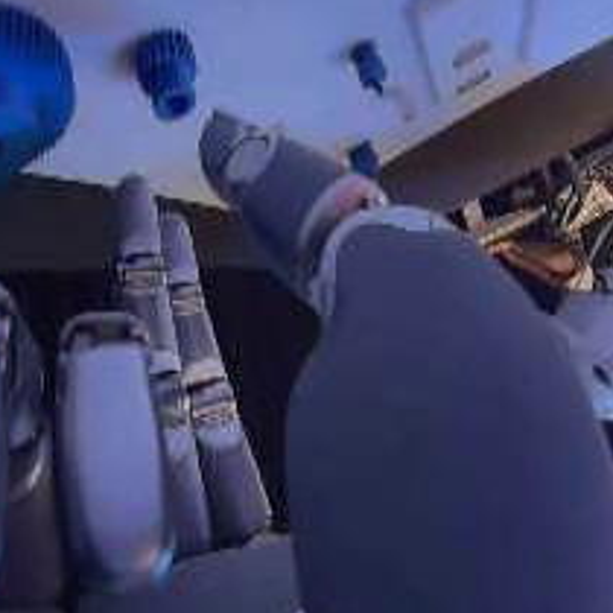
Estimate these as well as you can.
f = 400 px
Find the difference in distance from the camera, the spot at pixel (486, 94) versus the spot at pixel (363, 62). Measure in inches.
3.9

I'd like to know the distance between the spot at pixel (363, 62) and the spot at pixel (74, 62). Measure in inches.
5.0

The spot at pixel (74, 62) is it farther from camera than the spot at pixel (7, 16)? Write 1 for yes and 0 for no.
1

